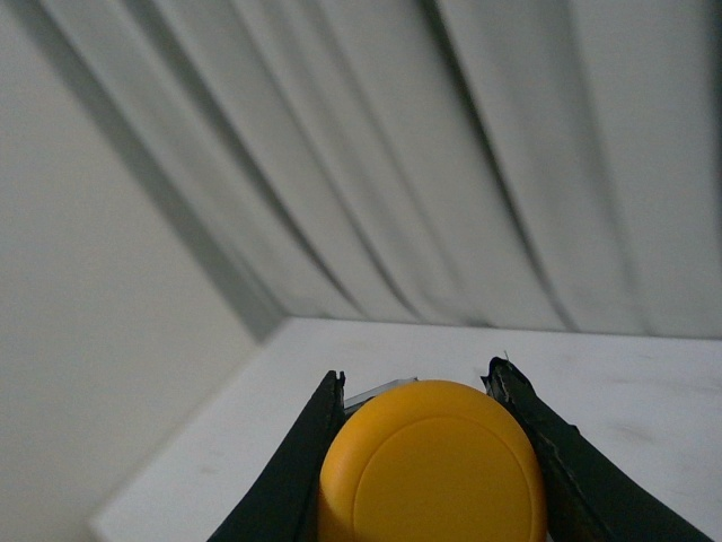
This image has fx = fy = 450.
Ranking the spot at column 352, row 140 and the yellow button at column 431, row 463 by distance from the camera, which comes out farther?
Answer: spot at column 352, row 140
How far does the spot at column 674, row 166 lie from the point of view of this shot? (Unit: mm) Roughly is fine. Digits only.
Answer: 325
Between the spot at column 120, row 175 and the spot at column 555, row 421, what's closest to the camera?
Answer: spot at column 555, row 421
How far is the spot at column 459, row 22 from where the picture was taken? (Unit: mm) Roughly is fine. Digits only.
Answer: 338
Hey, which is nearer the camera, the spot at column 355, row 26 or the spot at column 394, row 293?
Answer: spot at column 355, row 26
